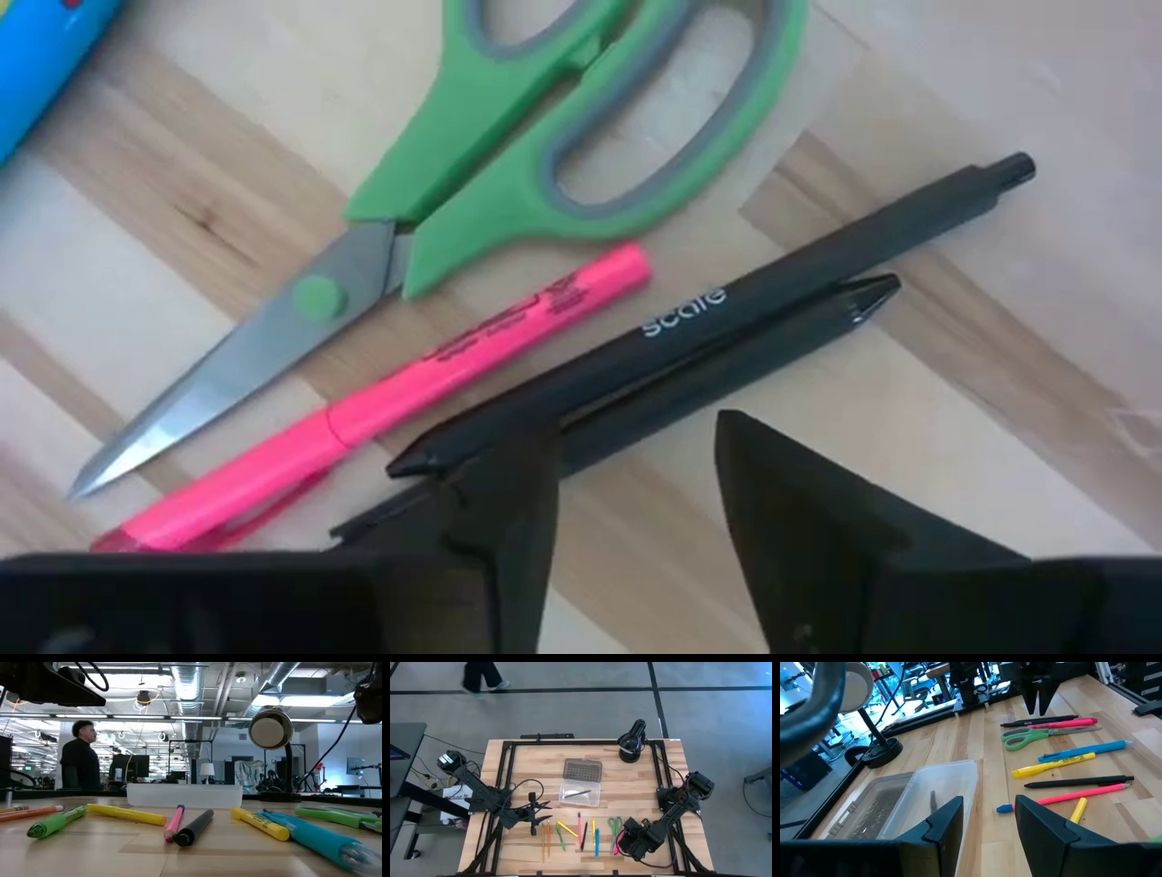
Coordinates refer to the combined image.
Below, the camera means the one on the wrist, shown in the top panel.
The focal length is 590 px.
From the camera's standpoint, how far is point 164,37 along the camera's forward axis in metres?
0.132

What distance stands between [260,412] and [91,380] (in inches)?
1.67

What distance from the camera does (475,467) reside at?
0.080m

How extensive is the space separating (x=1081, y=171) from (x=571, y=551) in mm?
132

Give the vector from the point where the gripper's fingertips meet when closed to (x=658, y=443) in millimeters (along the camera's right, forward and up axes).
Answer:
(6, 19, -6)

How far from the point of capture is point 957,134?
12.0 cm

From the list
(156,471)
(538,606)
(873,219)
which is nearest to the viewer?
(538,606)

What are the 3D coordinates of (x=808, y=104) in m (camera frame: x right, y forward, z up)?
(0.047, 0.122, 0.047)

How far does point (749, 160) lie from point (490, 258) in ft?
0.194

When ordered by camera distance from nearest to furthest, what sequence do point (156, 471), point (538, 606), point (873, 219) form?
point (538, 606) < point (873, 219) < point (156, 471)

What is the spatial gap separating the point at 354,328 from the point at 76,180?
2.94 inches

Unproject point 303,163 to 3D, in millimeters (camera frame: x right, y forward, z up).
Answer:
(-63, 131, 37)

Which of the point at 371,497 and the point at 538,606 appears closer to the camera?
the point at 538,606

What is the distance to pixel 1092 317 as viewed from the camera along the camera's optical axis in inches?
4.73

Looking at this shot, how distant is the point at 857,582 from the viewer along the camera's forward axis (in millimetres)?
61

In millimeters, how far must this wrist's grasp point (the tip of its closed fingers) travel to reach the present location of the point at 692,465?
25

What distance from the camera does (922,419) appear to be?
12.4 cm

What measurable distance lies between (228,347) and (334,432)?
0.034m

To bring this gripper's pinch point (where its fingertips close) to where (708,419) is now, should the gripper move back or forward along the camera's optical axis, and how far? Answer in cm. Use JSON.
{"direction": "forward", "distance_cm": 1.8}

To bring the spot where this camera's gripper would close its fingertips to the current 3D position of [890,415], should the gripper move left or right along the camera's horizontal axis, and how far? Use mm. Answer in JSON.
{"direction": "right", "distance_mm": 54}

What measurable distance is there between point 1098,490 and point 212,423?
194 mm

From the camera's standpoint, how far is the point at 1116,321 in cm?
12.0

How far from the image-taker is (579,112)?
0.384ft

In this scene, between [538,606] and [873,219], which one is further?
[873,219]

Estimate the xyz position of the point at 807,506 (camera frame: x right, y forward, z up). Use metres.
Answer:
(0.027, 0.072, -0.021)

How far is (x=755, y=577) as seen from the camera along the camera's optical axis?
0.291ft

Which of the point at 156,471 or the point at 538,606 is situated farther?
the point at 156,471
